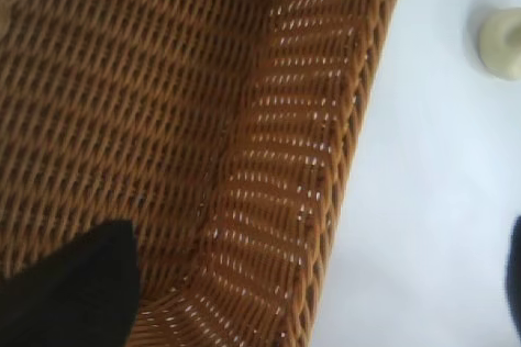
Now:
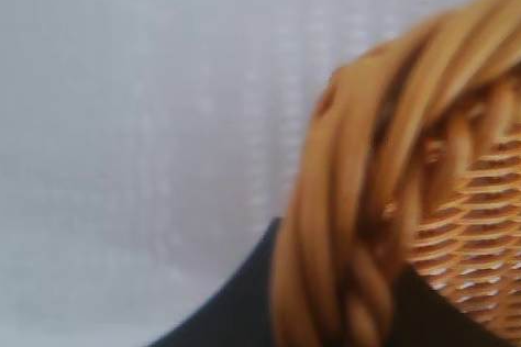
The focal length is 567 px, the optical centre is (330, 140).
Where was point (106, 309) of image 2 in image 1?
out of view
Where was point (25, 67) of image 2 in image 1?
out of view
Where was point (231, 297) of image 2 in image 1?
on the gripper
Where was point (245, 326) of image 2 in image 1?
on the gripper
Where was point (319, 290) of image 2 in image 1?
moved
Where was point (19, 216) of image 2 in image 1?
out of view
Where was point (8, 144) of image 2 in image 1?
out of view
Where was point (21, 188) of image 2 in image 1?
out of view
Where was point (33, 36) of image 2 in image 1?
out of view
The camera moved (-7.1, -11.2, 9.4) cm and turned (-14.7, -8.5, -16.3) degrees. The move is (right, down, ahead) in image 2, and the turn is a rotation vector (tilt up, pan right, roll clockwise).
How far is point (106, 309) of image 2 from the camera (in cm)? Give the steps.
Match in image 1: out of view, so can't triangulate
Depth by eye ≈ 19.1 cm
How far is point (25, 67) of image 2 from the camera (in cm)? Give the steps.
Match in image 1: out of view, so can't triangulate
Depth by eye ≈ 15.8 cm
